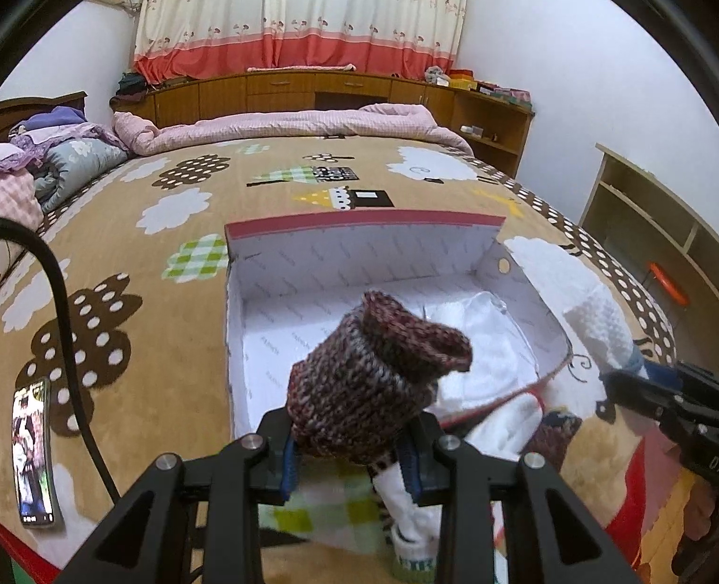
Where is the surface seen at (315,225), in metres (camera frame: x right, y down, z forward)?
(-0.036, -0.055, 0.233)

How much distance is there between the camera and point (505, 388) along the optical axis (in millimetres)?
228

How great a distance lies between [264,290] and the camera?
26.9cm

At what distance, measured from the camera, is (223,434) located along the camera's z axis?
175mm

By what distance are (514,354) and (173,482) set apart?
0.275m

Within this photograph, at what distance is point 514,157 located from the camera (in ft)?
5.814

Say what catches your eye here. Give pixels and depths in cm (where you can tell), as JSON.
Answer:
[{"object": "tan blanket", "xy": [180, 283], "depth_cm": 29.1}, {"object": "open cardboard box", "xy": [359, 255], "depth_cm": 27.3}, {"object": "white sock", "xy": [415, 509]}, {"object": "rolled maroon-grey knitted sock", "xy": [373, 382], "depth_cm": 6.6}, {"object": "lit phone", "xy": [31, 453]}]

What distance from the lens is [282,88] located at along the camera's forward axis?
1764 mm

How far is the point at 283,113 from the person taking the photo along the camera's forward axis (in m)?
1.109

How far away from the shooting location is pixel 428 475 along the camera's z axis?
0.066 metres

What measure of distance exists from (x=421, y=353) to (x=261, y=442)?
5.3 centimetres

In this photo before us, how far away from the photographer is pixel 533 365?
0.251m

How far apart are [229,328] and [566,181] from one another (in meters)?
2.012

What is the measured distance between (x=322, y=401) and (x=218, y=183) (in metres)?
0.619

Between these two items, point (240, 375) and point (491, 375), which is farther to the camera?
point (491, 375)

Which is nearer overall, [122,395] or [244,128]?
[122,395]

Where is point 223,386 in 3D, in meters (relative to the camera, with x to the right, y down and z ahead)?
(-0.110, 0.075, 0.204)

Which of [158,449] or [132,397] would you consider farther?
[132,397]
